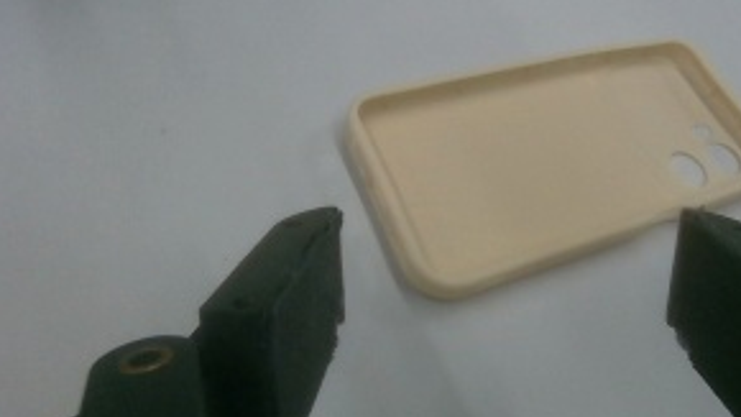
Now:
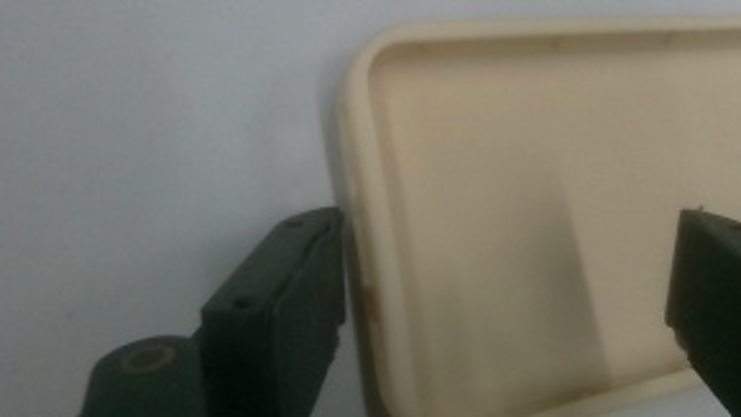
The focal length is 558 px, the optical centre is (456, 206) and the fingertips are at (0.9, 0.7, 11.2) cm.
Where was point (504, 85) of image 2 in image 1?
[437, 117]
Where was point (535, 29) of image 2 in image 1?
[443, 80]
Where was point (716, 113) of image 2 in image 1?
[573, 109]
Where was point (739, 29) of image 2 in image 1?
[568, 61]
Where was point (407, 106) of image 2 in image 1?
[386, 139]
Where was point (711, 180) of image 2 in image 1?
[584, 145]
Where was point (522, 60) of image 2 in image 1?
[443, 102]
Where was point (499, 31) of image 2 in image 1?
[424, 85]
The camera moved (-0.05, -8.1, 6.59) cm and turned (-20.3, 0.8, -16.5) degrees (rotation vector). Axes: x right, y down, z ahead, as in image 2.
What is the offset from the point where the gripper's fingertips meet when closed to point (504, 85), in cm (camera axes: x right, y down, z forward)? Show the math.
Match in image 1: (437, 117)
Lens distortion: small
Corrected for the turn = (437, 117) rotated by (20.3, -0.8, 16.5) degrees = (487, -108)
Parallax in y = -108 − 85 = -193 px
Pixels from centre = -108 − 206 = -314 px
Depth = (focal length × move down − pixels from centre × move ahead) / parallax = (558 × (-8.1) − (-314) × 6.59) / (-193) = (-4519.8 − (-2069.26)) / (-193) = -2450.54 / (-193) = 12.7 cm
Right of the camera = (x − centre x) × depth / focal length = (504 − 456) × 12.7 / 558 = 1.1 cm
Down from the camera = (y − centre y) × depth / focal length = (85 − 206) × 12.7 / 558 = -2.8 cm
From the fingertips = (right, down, depth) − fingertips = (1.1, -2.8, 12.7) − (0.9, 0.7, 11.2) = (0.2, -3.5, 1.5) cm
Between the fingers? no
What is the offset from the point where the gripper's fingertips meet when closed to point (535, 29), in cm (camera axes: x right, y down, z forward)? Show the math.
Match in image 1: (443, 80)
Lens distortion: small
Corrected for the turn = (443, 80) rotated by (20.3, -0.8, 16.5) degrees = (506, -153)
Parallax in y = -153 − 29 = -182 px
Pixels from centre = -153 − 206 = -359 px
Depth = (focal length × move down − pixels from centre × move ahead) / parallax = (558 × (-8.1) − (-359) × 6.59) / (-182) = (-4519.8 − (-2365.81)) / (-182) = -2153.99 / (-182) = 11.8 cm
Right of the camera = (x − centre x) × depth / focal length = (535 − 456) × 11.8 / 558 = 1.7 cm
Down from the camera = (y − centre y) × depth / focal length = (29 − 206) × 11.8 / 558 = -3.7 cm
From the fingertips = (right, down, depth) − fingertips = (1.7, -3.7, 11.8) − (0.9, 0.7, 11.2) = (0.8, -4.4, 0.6) cm
Between the fingers? no
